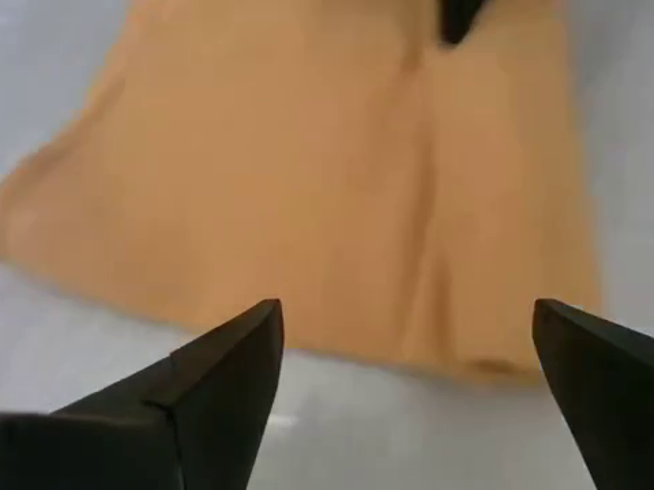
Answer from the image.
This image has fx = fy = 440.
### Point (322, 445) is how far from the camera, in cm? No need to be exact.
Roughly 18 cm.

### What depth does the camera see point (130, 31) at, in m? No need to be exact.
Roughly 0.27 m.

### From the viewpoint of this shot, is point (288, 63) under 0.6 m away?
Yes.

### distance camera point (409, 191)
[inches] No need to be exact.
Roughly 9 in.

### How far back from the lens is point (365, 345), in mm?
Roughly 195 mm.

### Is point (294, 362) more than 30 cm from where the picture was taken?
No.

